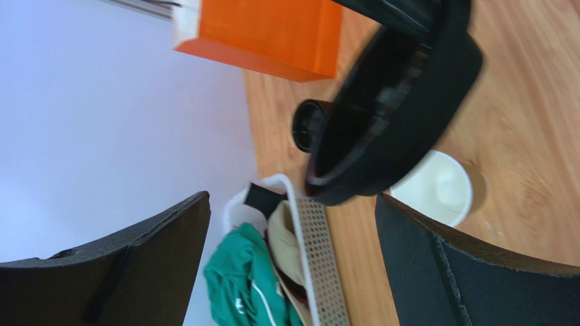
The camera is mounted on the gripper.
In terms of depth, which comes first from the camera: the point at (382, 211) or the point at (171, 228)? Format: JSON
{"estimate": "point at (171, 228)"}
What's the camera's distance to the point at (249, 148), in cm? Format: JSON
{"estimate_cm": 78.1}
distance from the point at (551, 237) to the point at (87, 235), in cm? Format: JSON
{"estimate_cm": 67.4}
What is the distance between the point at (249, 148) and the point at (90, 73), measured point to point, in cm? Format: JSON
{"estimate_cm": 38.0}
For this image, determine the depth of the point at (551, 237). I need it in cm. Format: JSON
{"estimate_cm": 30.5}
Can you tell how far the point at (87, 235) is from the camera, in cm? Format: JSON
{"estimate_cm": 51.8}
